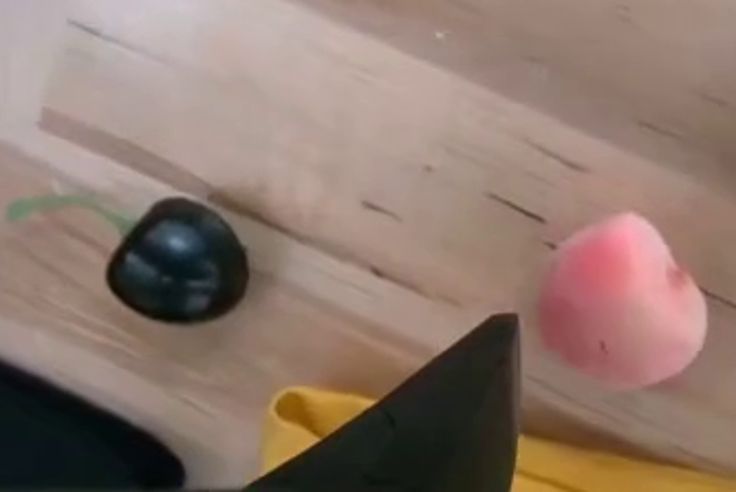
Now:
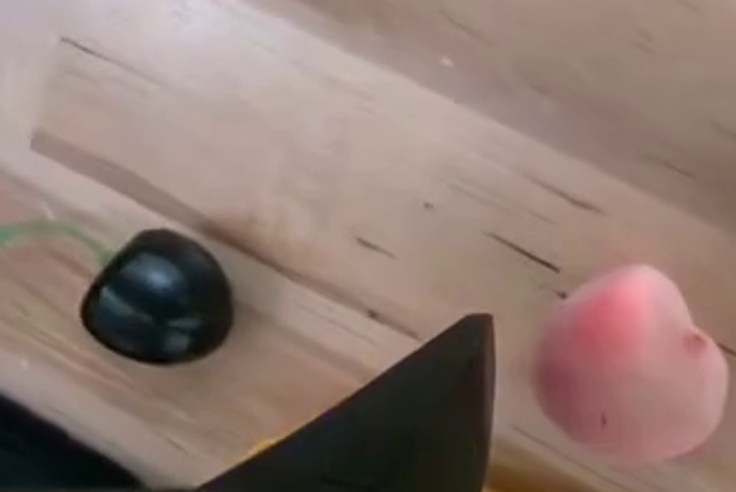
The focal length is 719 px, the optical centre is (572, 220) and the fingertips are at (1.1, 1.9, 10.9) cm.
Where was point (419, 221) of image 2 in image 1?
[421, 184]
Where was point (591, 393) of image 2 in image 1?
[590, 329]
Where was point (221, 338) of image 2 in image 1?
[238, 297]
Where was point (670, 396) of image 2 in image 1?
[659, 327]
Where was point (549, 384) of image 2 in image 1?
[548, 321]
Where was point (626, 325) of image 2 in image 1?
[617, 269]
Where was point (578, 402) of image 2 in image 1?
[576, 334]
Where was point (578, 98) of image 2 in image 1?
[567, 66]
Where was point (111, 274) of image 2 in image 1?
[135, 239]
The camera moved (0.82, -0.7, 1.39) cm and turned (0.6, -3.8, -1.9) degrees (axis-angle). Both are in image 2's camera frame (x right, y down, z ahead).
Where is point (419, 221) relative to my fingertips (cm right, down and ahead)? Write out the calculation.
In image 1: (421, 184)
Lens distortion: small
Corrected for the turn = (421, 184) rotated by (-0.6, 3.8, 1.9) degrees = (471, 188)
Disparity in x = 471 - 419 = 52 px
Pixels from centre = 471 - 572 = -101 px
Depth = (focal length * move right - pixels from centre * move ahead) / disparity = (719 * 0.82 - (-101) * 1.39) / 52 = (589.58 - (-140.39)) / 52 = 729.97 / 52 = 14.0 cm
Right of the camera = (x - centre x) * depth / focal length = (419 - 572) * 14.0 / 719 = -3.0 cm
Down from the camera = (y - centre y) * depth / focal length = (221 - 220) * 14.0 / 719 = 0.0 cm
Offset = (right, down, depth) - fingertips = (-3.0, 0.0, 14.0) - (1.1, 1.9, 10.9) = (-4.1, -1.9, 3.1) cm
Between the fingers? no
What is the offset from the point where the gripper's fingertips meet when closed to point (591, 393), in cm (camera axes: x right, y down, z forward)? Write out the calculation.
In image 1: (590, 329)
Lens distortion: small
Corrected for the turn = (590, 329) rotated by (-0.6, 3.8, 1.9) degrees = (634, 338)
Disparity in y = 338 - 393 = -55 px
Pixels from centre = 338 - 220 = 118 px
Depth = (focal length * move down - pixels from centre * move ahead) / disparity = (719 * (-0.7) - 118 * 1.39) / (-55) = (-503.3 - 164.02) / (-55) = -667.32 / (-55) = 12.1 cm
Right of the camera = (x - centre x) * depth / focal length = (591 - 572) * 12.1 / 719 = 0.3 cm
Down from the camera = (y - centre y) * depth / focal length = (393 - 220) * 12.1 / 719 = 2.9 cm
Offset = (right, down, depth) - fingertips = (0.3, 2.9, 12.1) - (1.1, 1.9, 10.9) = (-0.8, 1.0, 1.2) cm
Between the fingers? maybe
